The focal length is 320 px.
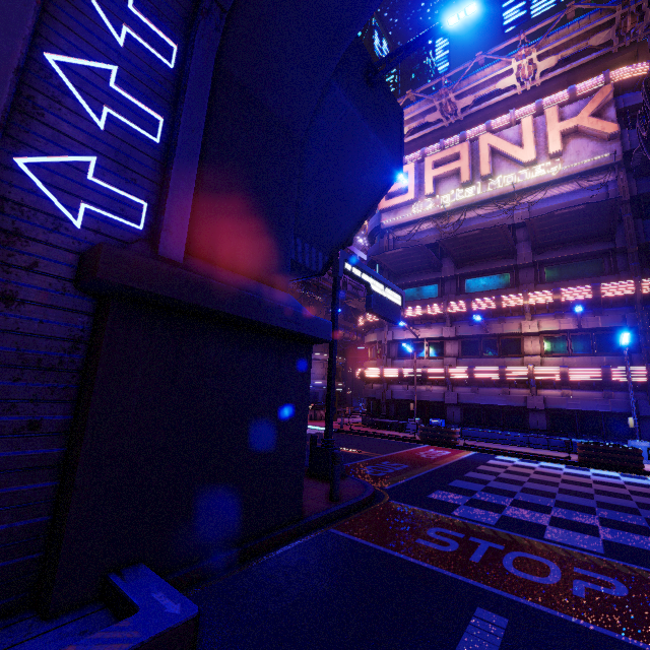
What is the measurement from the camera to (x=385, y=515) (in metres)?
7.28

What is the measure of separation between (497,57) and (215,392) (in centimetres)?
2797

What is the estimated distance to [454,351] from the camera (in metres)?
23.8

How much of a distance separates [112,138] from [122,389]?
134 inches

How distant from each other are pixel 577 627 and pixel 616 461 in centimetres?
1440

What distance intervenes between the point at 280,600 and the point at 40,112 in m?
6.63

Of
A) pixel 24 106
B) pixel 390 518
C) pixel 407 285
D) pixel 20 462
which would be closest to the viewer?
pixel 20 462

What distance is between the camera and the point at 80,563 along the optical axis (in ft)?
11.5

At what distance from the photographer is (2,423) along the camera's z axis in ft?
11.1

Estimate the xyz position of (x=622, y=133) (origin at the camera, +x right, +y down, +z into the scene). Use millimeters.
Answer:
(18081, -11652, 19781)

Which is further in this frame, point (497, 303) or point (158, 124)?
point (497, 303)

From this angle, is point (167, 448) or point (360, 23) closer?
point (167, 448)

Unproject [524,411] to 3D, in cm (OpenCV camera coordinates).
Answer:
(1269, 552, 2067)

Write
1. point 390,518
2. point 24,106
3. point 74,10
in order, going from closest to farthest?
point 24,106
point 74,10
point 390,518

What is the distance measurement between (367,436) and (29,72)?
21.5 meters

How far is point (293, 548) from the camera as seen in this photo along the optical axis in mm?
5469

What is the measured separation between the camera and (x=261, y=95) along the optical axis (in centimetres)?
684

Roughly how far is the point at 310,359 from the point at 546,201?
75.4ft

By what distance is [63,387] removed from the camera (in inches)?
150

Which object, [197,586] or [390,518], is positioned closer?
[197,586]

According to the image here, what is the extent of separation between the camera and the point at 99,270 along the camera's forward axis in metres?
3.63

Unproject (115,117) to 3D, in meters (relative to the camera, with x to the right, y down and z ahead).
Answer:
(-2.91, -2.88, 4.51)

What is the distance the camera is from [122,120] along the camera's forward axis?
4.58m
